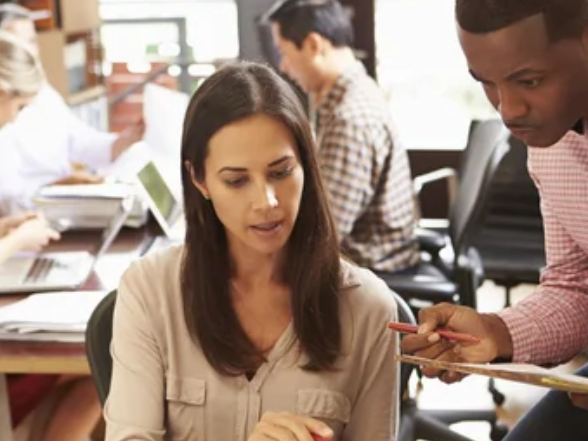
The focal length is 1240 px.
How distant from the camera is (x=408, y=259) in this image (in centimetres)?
363

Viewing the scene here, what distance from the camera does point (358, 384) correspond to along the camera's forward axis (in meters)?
1.80

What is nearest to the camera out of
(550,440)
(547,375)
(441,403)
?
(547,375)

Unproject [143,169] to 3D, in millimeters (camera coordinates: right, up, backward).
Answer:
(-334, 113, -2745)

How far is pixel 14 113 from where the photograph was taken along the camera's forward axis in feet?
10.4

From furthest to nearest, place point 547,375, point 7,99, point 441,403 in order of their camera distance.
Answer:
1. point 441,403
2. point 7,99
3. point 547,375

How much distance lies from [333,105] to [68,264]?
929mm

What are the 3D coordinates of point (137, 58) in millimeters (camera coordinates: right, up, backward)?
(-862, 896, -6843)

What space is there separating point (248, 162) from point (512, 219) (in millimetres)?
2566

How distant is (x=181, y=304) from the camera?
5.89ft

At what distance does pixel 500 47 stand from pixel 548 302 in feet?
1.57

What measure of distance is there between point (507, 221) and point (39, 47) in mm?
2433

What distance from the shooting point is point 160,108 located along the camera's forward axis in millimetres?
4052

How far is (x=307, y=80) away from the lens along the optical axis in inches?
143

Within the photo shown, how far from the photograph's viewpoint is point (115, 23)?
6817mm

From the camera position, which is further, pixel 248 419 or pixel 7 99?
pixel 7 99

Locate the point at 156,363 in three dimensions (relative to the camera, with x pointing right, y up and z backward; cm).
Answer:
(-19, -20, -177)

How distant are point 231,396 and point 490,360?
0.37m

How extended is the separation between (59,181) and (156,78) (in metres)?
3.09

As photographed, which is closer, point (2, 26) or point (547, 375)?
point (547, 375)

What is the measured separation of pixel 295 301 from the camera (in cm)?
180

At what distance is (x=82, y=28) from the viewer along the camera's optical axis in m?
6.07

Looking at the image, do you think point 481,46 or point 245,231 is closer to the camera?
point 481,46
